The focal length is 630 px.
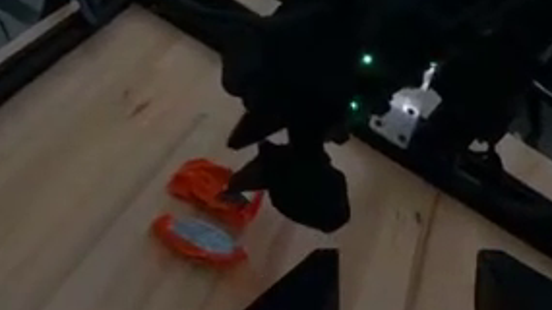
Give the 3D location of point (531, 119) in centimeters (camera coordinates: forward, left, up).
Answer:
(259.3, -110.3, 15.6)

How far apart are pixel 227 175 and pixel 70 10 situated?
8.87 inches

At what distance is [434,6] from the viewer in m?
0.370

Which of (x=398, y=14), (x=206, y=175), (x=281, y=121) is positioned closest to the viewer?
(x=398, y=14)

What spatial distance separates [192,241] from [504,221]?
379mm

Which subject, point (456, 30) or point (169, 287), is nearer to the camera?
point (456, 30)

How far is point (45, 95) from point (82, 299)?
199mm

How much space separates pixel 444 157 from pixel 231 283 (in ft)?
1.015

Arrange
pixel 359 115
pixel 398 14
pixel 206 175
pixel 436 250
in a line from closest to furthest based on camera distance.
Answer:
pixel 398 14 → pixel 359 115 → pixel 206 175 → pixel 436 250

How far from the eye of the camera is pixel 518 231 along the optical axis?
70.2 centimetres

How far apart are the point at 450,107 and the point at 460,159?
0.269 feet

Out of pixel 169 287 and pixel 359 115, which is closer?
pixel 359 115

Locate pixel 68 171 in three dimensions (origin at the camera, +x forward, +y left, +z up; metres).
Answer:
(0.532, 0.165, -0.014)

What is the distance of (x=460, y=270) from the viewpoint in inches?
24.80

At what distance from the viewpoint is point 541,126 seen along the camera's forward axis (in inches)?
103.10

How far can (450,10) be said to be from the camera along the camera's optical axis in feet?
1.218

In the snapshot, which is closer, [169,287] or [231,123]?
[169,287]

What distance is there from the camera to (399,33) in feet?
1.191

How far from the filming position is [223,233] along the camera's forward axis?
53.4 cm

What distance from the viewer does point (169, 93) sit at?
635mm

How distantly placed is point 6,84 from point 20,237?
0.487 ft

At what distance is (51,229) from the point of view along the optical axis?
492 mm

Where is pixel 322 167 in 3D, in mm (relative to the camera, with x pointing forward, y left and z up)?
(442, -34, -9)
